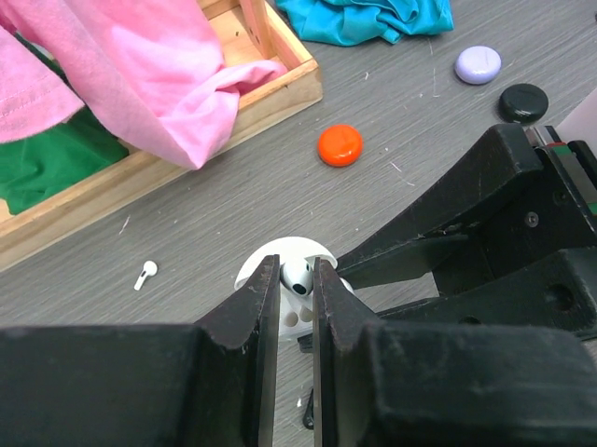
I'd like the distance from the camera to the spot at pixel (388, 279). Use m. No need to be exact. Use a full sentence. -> The depth of the spot at pixel (388, 279) is 0.19 m.
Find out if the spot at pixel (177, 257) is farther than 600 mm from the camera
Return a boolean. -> False
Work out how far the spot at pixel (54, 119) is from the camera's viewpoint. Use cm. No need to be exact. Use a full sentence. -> The camera is separated from the spot at pixel (54, 119) by 19 cm.
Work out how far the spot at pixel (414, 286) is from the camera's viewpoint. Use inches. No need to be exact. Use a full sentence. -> Looking through the camera, the spot at pixel (414, 286) is about 14 in away.
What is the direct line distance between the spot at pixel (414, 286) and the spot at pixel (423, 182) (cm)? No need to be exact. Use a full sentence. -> Between the spot at pixel (414, 286) and the spot at pixel (423, 182), the distance is 11 cm.
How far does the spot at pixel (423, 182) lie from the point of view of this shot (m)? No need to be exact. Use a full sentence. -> In camera coordinates, the spot at pixel (423, 182) has a depth of 0.39 m.
